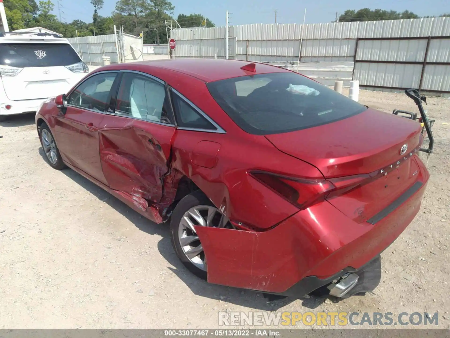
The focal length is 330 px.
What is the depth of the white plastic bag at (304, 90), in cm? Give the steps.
Opposite edges: (286, 89), (319, 92)
Real size ≈ 31.1 cm
Apparent size = √((319 - 286)² + (92 - 89)²) = 33 px
Depth = focal length · real size / apparent size = 330 · 31.1 / 33 = 311.0 cm
